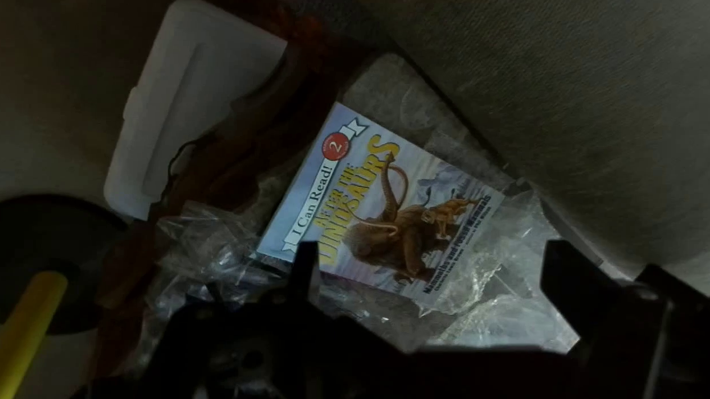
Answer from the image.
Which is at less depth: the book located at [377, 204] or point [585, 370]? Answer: Point [585, 370] is in front.
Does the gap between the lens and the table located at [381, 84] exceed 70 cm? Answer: no
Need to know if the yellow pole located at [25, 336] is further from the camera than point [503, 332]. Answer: yes
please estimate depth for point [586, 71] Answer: Close to 28.7 cm.
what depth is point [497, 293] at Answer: Maybe 52.5 cm.
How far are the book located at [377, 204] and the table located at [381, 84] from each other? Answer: Roughly 11.4 cm.
